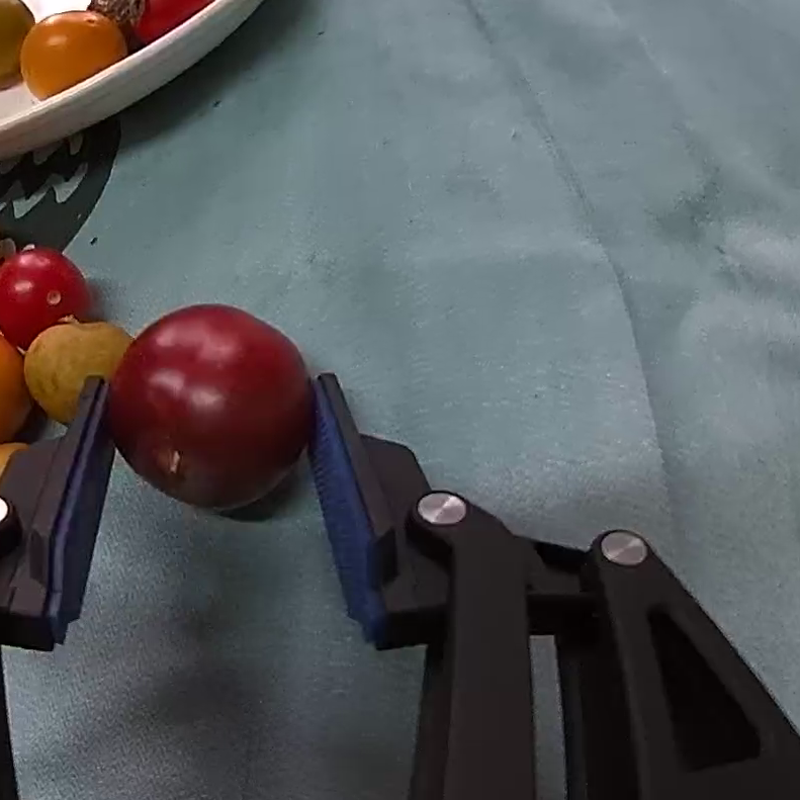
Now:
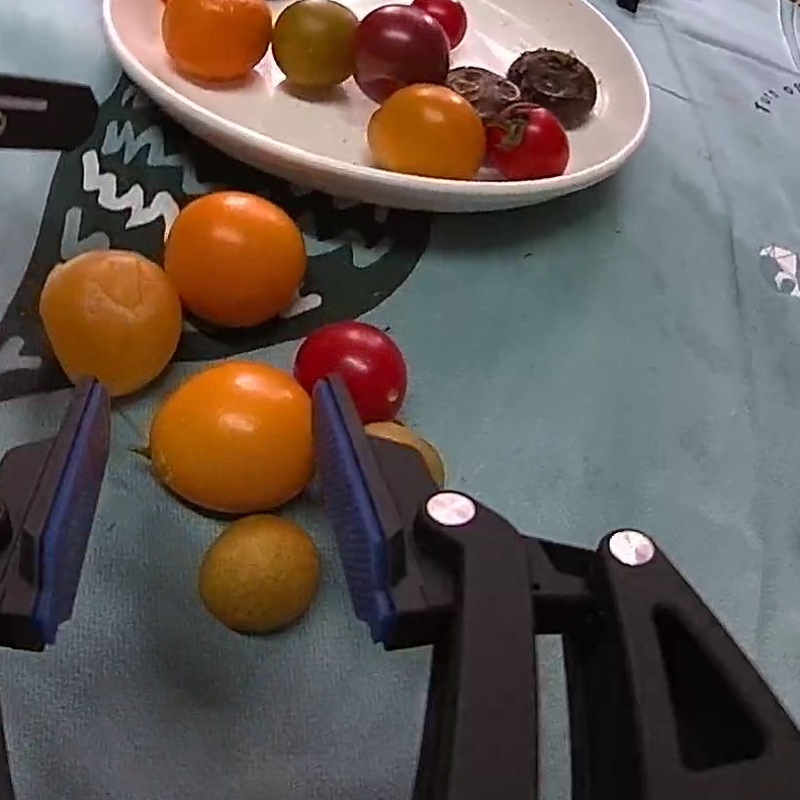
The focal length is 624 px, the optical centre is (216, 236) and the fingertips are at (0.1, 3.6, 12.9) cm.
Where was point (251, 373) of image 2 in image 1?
out of view
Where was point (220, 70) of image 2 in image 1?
out of view
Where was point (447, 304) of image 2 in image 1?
[143, 187]
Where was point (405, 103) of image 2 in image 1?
[34, 43]
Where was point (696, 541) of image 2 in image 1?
[507, 289]
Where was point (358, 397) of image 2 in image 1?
[27, 316]
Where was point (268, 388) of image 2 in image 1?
out of view
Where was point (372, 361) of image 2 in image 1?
[37, 277]
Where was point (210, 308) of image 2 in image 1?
out of view
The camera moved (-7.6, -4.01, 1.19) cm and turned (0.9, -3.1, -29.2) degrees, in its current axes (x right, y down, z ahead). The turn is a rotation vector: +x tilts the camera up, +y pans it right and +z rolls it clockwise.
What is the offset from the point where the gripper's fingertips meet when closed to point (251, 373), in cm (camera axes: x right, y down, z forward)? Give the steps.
In image 1: out of view, so can't triangulate
Depth by eye ≈ 13.8 cm
Right of the camera = (x − centre x) × depth / focal length = (251 − 216) × 13.8 / 624 = 0.8 cm
Down from the camera = (y − centre y) × depth / focal length = (373 − 236) × 13.8 / 624 = 3.0 cm
Offset = (right, down, depth) − fingertips = (0.8, 3.0, 13.8) − (0.1, 3.6, 12.9) = (0.7, -0.6, 0.9) cm
Between the fingers? maybe
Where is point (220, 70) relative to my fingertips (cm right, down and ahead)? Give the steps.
In image 1: out of view, so can't triangulate
Depth by eye ≈ 24.6 cm
Right of the camera ≈ 0.2 cm
Down from the camera ≈ -6.7 cm
Offset = (right, down, depth) − fingertips = (0.2, -6.7, 24.6) − (0.1, 3.6, 12.9) = (0.1, -10.3, 11.7) cm
Between the fingers? no
